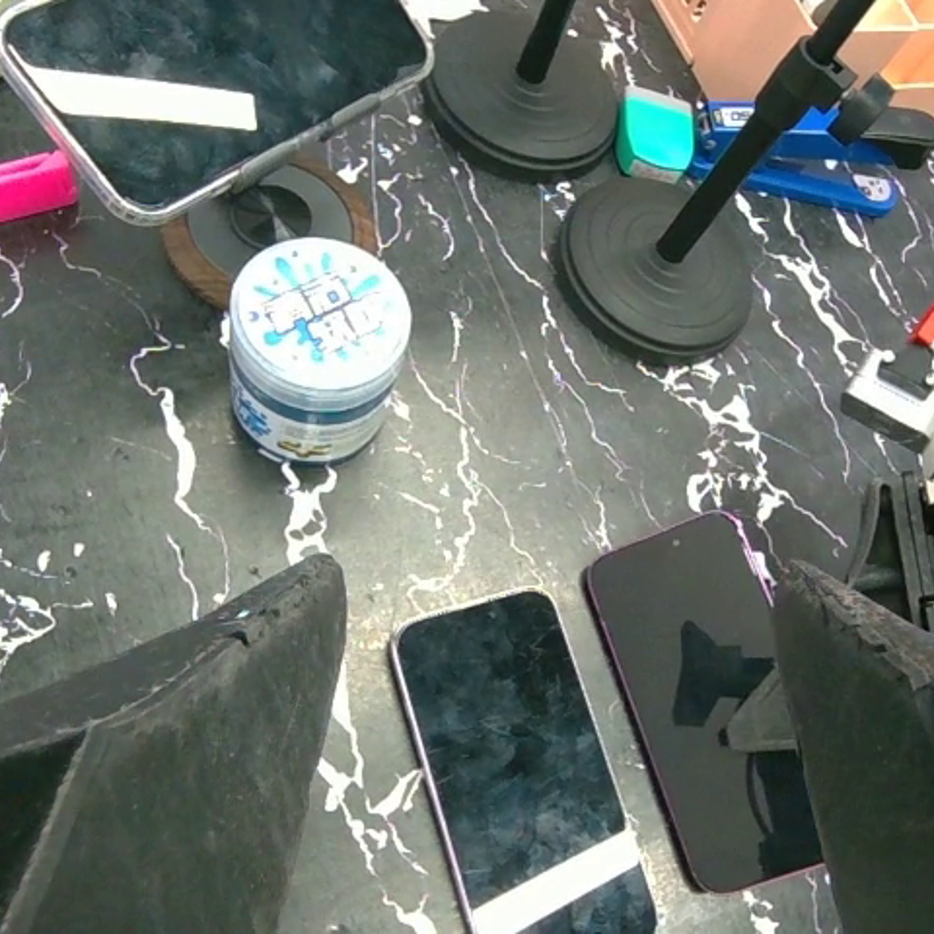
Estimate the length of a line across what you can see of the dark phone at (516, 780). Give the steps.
Actual size ≈ 7.0 cm
Opposite edges: (434, 805), (604, 755)
Size in the image = √((604 - 434)² + (805 - 755)²) = 177 px
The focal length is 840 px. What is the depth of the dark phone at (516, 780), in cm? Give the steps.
Depth = focal length · actual size / size in the image = 840 · 7.0 / 177 = 33.2 cm
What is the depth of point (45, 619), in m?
0.299
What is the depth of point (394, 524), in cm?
35.6
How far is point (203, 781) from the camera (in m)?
0.092
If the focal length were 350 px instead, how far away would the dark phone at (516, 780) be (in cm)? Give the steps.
Depth = focal length · actual size / size in the image = 350 · 7.0 / 177 = 13.8 cm
